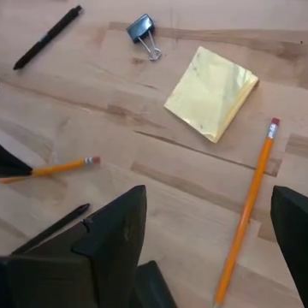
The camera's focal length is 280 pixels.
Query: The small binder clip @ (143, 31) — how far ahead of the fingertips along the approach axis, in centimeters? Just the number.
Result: 26.7
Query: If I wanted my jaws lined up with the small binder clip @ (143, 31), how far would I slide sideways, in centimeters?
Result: left by 6.4
